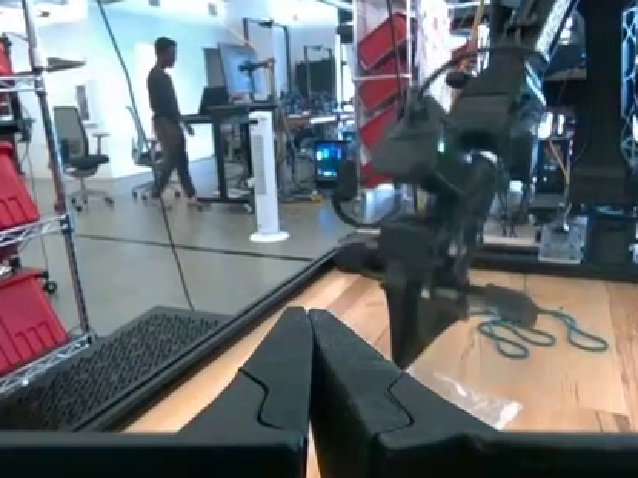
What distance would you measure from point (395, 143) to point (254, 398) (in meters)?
0.39

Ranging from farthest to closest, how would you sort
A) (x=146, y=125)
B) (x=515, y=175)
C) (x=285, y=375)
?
1. (x=146, y=125)
2. (x=515, y=175)
3. (x=285, y=375)

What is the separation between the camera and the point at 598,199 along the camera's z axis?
656mm

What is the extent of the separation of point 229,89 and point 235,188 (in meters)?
0.89

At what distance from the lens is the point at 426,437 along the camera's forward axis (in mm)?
56

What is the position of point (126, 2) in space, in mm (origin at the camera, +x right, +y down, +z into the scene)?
(-1771, -2180, 4436)

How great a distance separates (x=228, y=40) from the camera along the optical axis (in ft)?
15.54

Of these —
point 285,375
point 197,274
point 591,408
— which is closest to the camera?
point 285,375

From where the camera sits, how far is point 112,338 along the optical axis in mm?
906

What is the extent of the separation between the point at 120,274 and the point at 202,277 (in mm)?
594

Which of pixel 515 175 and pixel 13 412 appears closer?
pixel 515 175

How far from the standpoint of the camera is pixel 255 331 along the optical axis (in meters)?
0.58

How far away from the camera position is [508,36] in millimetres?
506

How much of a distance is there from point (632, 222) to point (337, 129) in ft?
13.51

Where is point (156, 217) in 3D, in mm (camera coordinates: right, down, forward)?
(-1488, -196, 4412)

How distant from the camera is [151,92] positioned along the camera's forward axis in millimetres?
4426

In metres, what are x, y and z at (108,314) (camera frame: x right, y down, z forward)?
(-1.125, 0.402, 2.545)

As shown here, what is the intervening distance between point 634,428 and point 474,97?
0.30m

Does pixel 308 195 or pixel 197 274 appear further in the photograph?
pixel 308 195

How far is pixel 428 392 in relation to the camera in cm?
7.0

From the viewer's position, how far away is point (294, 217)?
4.42m

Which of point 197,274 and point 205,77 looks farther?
point 205,77

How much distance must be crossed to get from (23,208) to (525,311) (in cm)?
113.5
